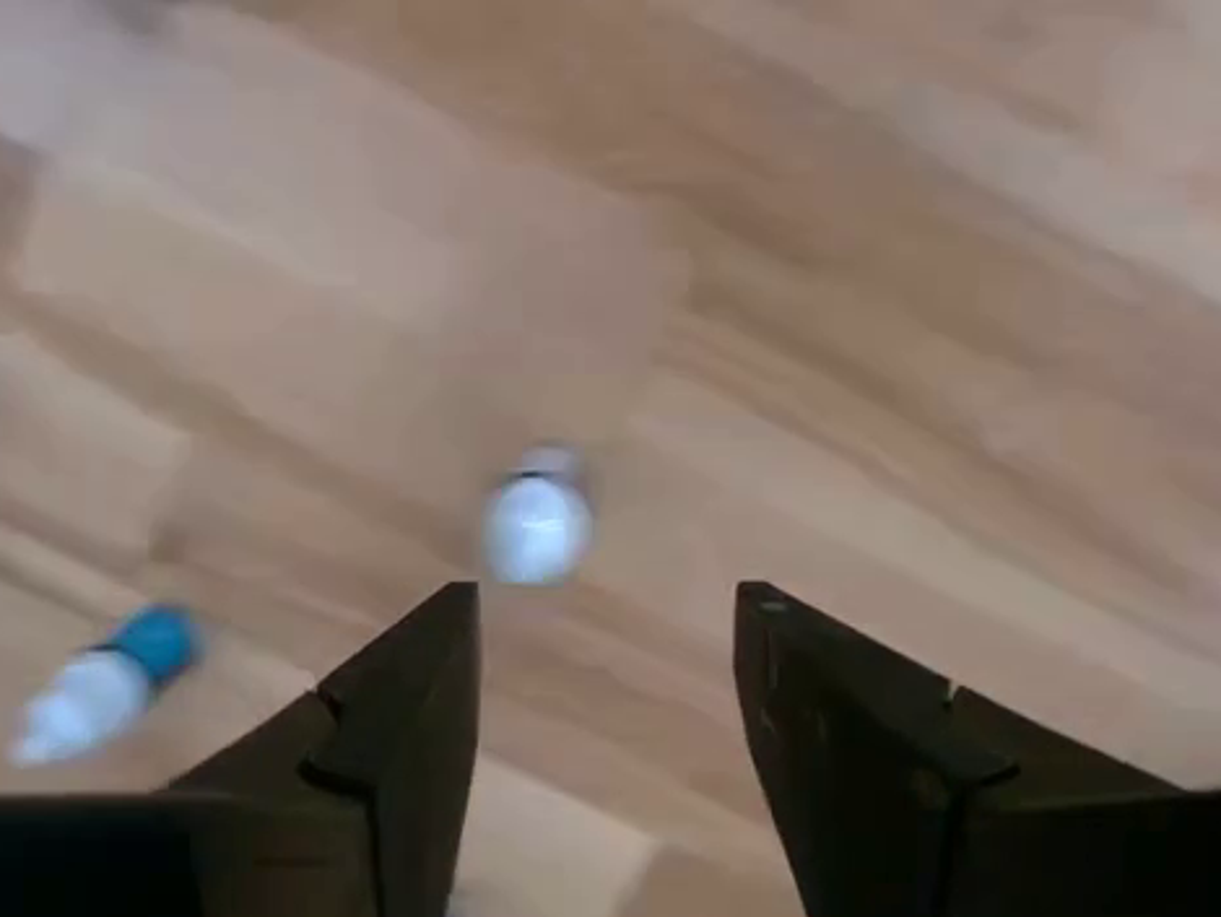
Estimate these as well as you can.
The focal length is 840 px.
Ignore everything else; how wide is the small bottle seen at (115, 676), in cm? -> About 1.9 centimetres
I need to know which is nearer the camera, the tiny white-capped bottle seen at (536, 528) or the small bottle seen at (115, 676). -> The tiny white-capped bottle
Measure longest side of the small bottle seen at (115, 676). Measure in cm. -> About 4.5 centimetres
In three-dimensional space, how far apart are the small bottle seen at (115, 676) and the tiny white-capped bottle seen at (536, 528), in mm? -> About 100 millimetres
